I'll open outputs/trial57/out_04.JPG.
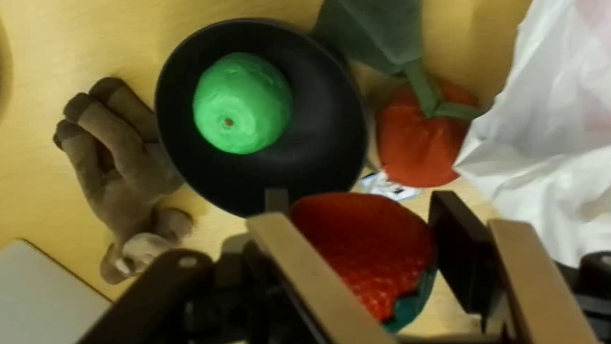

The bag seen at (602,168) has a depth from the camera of 29.4 cm.
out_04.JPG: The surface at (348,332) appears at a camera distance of 8.7 cm.
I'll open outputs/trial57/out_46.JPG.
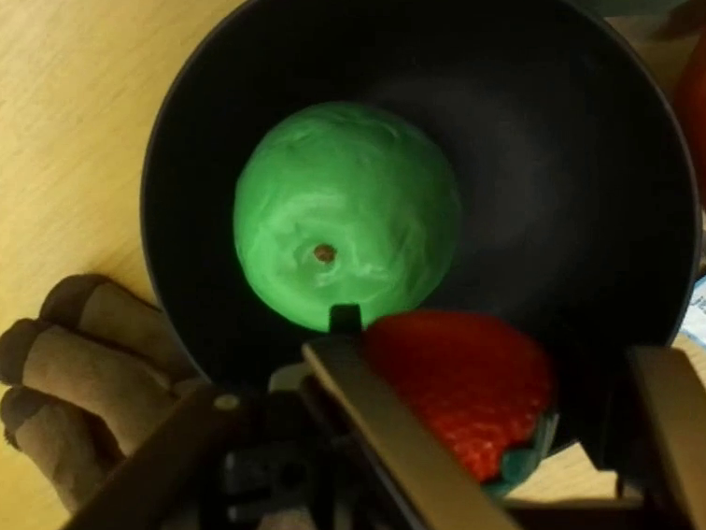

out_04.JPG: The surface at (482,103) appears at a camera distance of 40.9 cm.
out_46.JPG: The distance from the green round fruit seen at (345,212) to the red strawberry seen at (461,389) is 8.5 cm.
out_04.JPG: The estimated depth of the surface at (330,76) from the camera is 41.7 cm.
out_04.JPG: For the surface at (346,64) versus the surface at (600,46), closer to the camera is the surface at (600,46).
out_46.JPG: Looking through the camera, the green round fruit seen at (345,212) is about 20.6 cm away.
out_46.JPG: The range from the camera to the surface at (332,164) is 20.7 cm.
